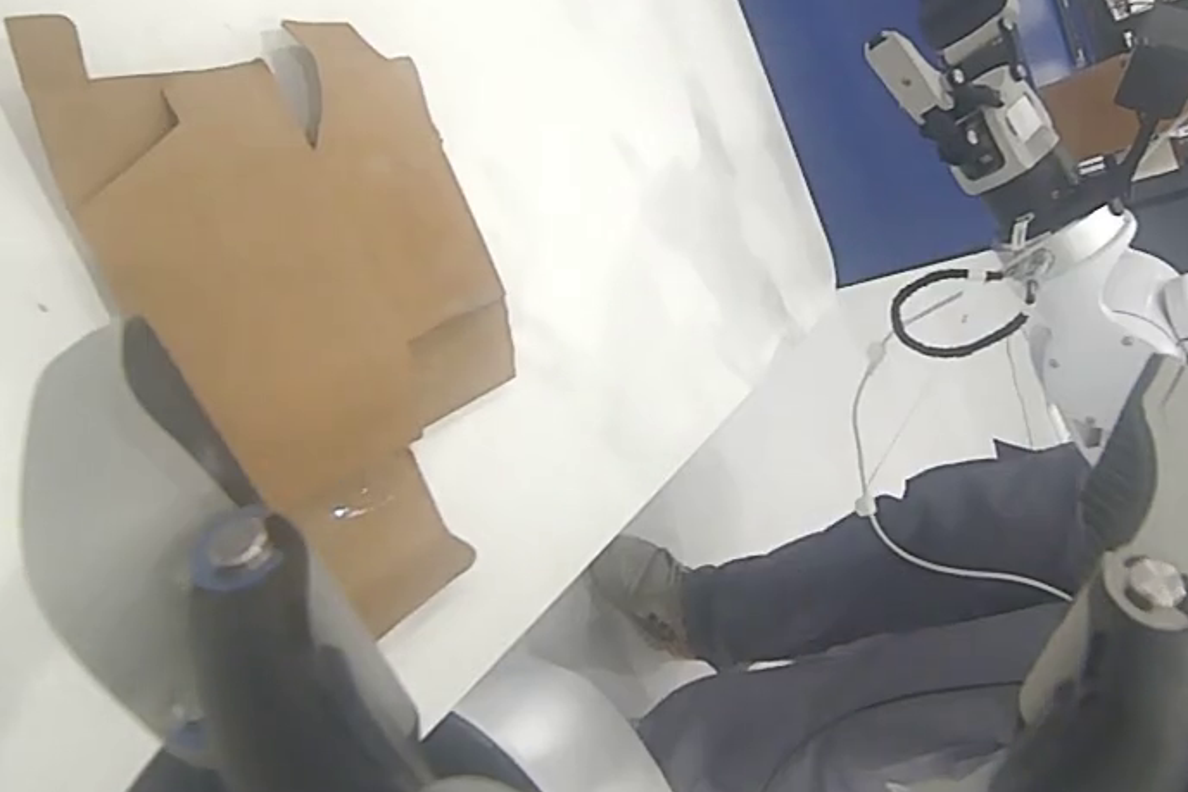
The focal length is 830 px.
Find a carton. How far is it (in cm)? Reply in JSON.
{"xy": [278, 259], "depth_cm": 28.8}
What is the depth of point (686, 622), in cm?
128.8
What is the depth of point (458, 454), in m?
0.359
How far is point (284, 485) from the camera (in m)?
0.280
